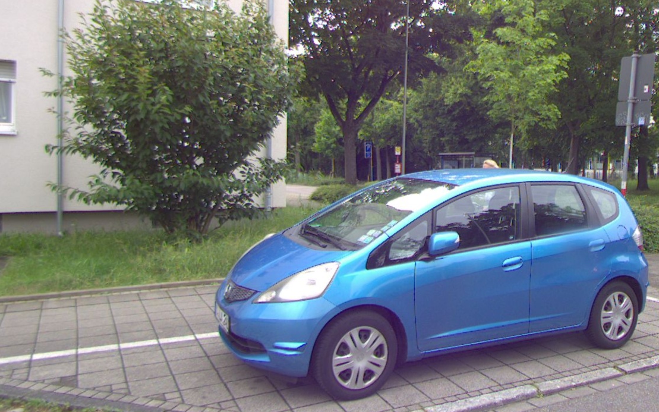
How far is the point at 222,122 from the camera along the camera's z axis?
943cm

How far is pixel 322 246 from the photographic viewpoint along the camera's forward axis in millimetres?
4370

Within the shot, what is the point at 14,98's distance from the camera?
11187 millimetres

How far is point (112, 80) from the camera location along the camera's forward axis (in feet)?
27.0

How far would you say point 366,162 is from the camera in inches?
2511

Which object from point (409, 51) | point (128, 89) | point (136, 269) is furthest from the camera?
point (409, 51)

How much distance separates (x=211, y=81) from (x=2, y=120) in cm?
453

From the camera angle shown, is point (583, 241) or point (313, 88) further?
point (313, 88)

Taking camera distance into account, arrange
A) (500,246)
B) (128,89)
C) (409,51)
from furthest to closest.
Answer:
(409,51) → (128,89) → (500,246)

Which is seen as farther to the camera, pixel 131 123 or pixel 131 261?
pixel 131 123

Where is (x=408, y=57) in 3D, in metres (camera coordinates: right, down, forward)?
(3.62, -6.51, 26.20)

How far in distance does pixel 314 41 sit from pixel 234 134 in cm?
1993

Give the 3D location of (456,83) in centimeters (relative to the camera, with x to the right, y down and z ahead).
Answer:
(891, -830, 4012)

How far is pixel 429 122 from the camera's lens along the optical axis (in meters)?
44.6

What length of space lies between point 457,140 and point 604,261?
42.0 meters

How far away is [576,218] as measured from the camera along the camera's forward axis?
206 inches

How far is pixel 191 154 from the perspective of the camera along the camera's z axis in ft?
33.2

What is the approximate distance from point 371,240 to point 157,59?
18.4 feet

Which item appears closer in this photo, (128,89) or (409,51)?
(128,89)

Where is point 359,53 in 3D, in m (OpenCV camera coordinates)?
(1.25, -6.00, 23.67)

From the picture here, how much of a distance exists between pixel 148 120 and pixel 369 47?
665 inches

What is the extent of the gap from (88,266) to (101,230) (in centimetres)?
377

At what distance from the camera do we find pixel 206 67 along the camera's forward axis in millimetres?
8248
